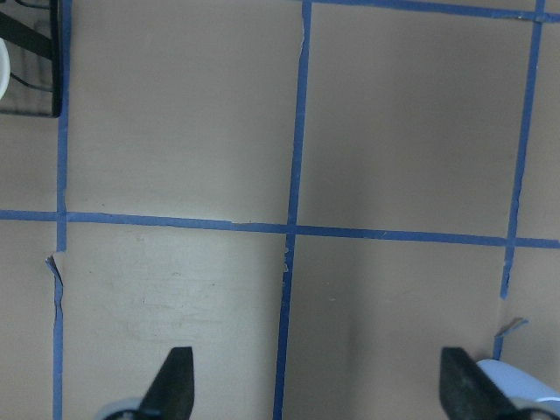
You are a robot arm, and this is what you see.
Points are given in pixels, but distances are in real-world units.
How far apart, point to point, are point (381, 227) and point (379, 109)?
=> around 0.125 meters
Length of the straight line joining point (199, 44) and point (164, 211)?
=> around 0.177 meters
Depth reading at point (517, 306)?
=> around 0.454 meters
Where along the depth axis is point (199, 44), counting from the camera?
=> around 0.417 meters
How far away does point (164, 211) sit from the point where this was shot?
=> around 0.431 meters
Depth of point (381, 227) from the viewer?
=> around 0.441 meters
